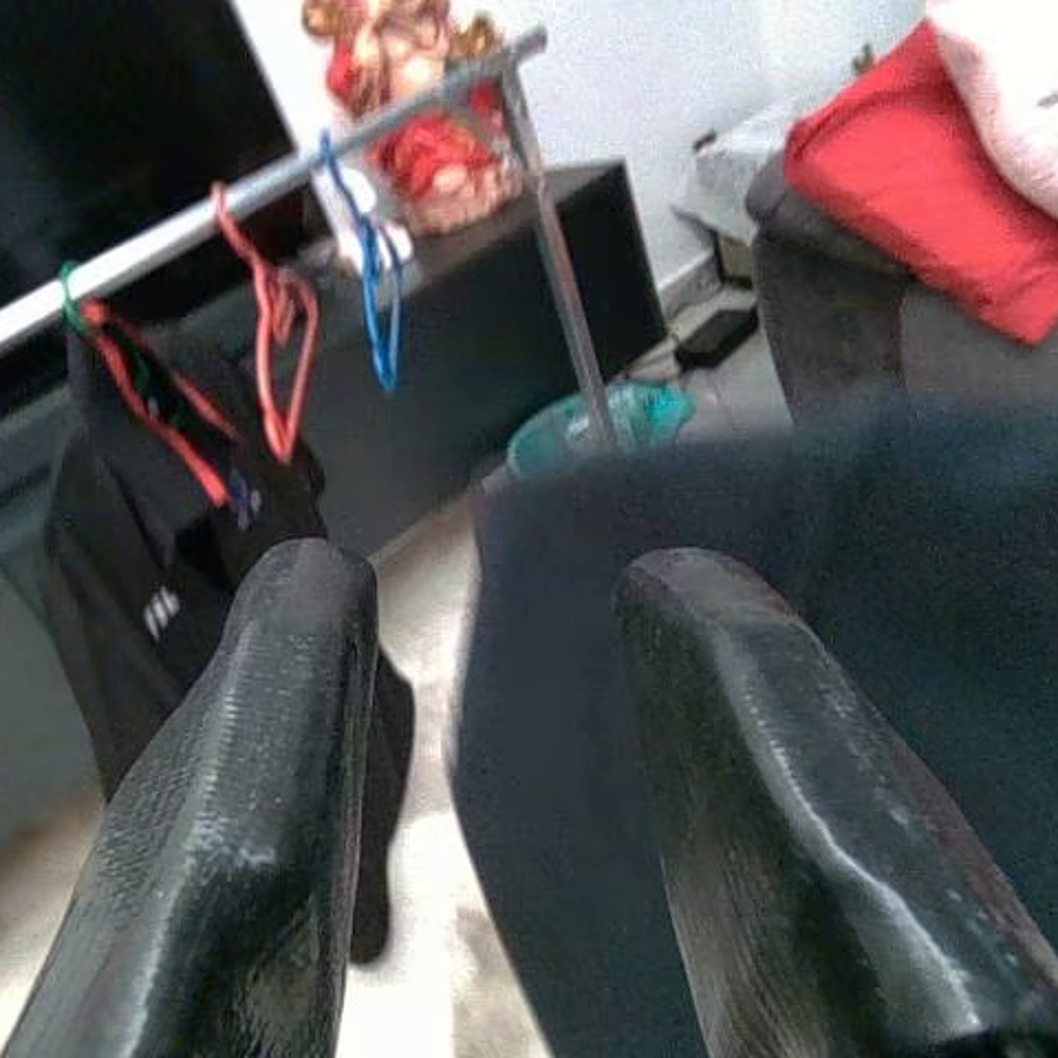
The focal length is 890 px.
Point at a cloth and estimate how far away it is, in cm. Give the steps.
Location: (889, 159)
Edges: (847, 88), (1045, 336)
Size in pixels = √((1045 - 847)² + (336 - 88)²) = 317 px
True size ≈ 33.3 cm
Depth = focal length · true size / size in pixels = 890 · 33.3 / 317 = 93.5 cm
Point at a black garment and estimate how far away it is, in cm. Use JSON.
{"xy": [150, 560], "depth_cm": 67.8}
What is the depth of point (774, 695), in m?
0.067
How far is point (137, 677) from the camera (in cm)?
65.4
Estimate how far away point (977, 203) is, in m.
0.897
